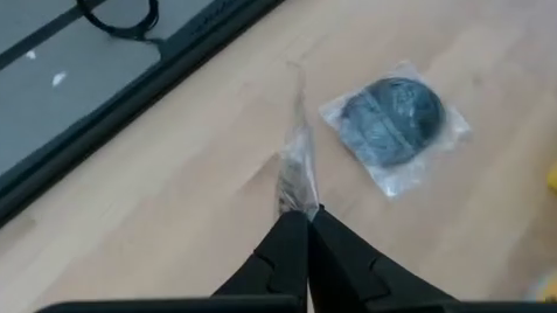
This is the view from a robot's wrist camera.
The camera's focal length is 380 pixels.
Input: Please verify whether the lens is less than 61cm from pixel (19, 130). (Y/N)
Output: N
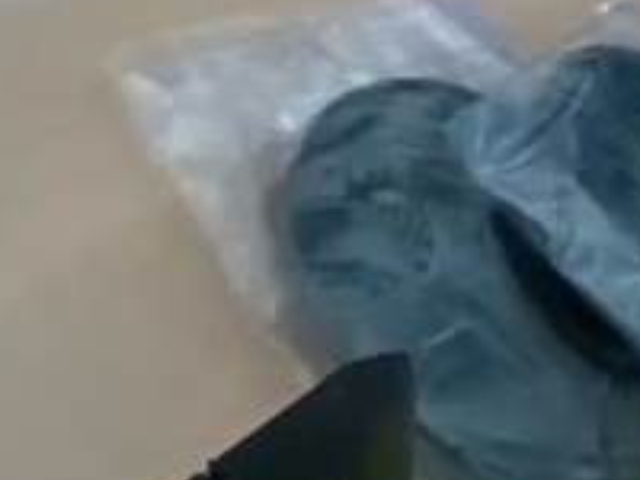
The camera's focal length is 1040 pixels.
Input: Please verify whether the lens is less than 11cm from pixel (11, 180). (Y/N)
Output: N
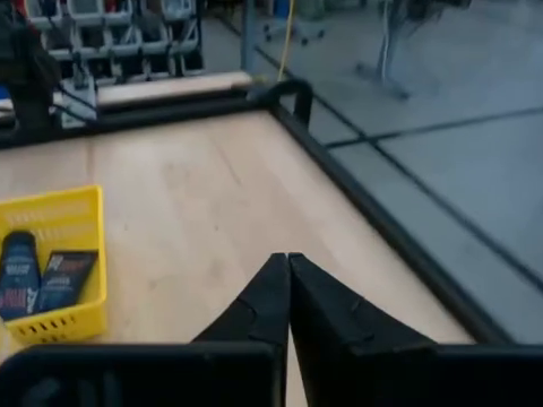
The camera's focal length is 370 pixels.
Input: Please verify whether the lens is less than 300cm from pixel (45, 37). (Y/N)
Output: Y
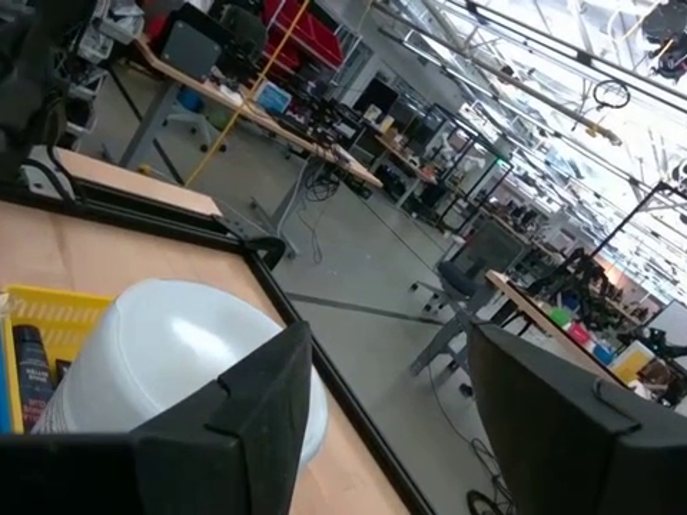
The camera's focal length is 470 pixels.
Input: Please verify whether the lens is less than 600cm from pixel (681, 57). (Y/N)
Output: Y
